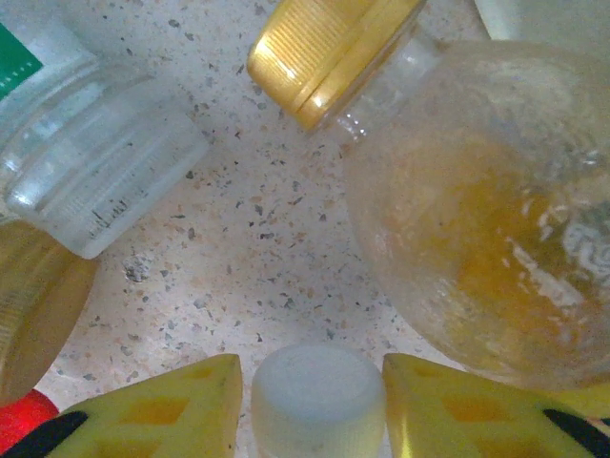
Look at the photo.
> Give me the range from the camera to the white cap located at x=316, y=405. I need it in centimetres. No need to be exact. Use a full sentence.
The range from the camera to the white cap located at x=316, y=405 is 8 cm.
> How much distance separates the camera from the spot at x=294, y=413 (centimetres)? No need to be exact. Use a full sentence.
The spot at x=294, y=413 sits 8 cm from the camera.
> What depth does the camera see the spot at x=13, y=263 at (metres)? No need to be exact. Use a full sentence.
The camera is separated from the spot at x=13, y=263 by 0.07 m.
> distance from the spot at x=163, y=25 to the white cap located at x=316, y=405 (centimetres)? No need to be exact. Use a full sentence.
Going straight from the spot at x=163, y=25 to the white cap located at x=316, y=405 covers 10 cm.
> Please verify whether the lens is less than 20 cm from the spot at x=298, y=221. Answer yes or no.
Yes
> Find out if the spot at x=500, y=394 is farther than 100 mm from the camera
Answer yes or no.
No
